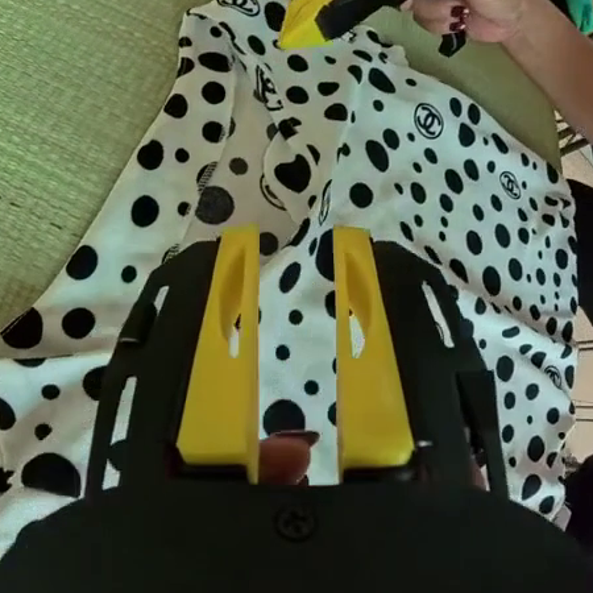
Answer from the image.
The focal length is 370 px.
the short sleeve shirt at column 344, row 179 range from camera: 25.6 cm.
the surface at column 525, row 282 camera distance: 33.9 cm.
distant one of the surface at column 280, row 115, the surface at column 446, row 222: The surface at column 446, row 222.
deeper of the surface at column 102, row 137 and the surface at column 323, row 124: The surface at column 323, row 124.
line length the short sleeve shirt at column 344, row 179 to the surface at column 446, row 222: 10.7 cm.
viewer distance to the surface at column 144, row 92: 20.4 cm.
